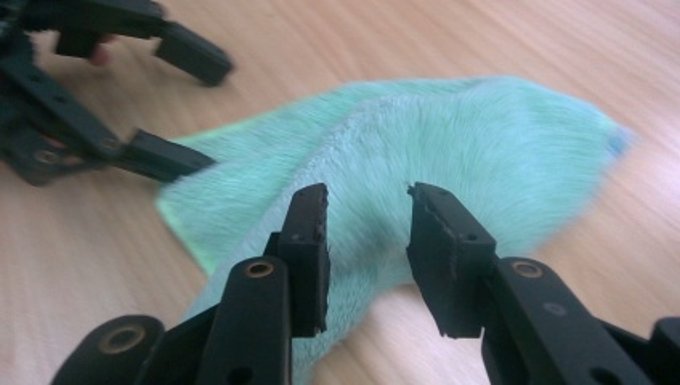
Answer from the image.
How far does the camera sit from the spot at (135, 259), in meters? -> 0.172 meters.
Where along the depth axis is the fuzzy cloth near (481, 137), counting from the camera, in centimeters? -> 19.0 centimeters.
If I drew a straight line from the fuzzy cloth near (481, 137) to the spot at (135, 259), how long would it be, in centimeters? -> 19.1 centimeters.
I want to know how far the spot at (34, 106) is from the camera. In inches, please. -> 5.5 inches.
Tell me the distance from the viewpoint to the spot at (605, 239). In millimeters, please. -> 179 millimeters.
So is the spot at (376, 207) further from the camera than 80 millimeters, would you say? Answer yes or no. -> Yes.
